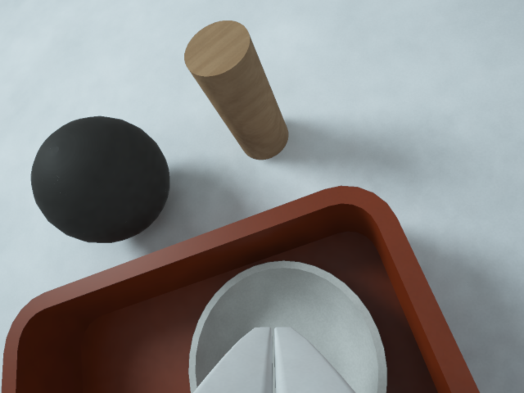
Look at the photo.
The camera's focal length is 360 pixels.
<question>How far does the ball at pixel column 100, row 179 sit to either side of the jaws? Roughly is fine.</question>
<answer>Roughly 8 centimetres to the left for the ball at pixel column 100, row 179.</answer>
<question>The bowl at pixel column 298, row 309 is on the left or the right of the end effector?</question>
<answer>The answer is right.</answer>
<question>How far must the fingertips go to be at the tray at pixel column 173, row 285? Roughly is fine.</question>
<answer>Roughly 8 centimetres.</answer>
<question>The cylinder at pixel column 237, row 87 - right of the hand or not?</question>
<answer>No</answer>
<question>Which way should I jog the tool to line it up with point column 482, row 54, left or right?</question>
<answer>The answer is right.</answer>
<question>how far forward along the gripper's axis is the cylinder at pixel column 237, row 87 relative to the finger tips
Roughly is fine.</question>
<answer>4 centimetres forward.</answer>
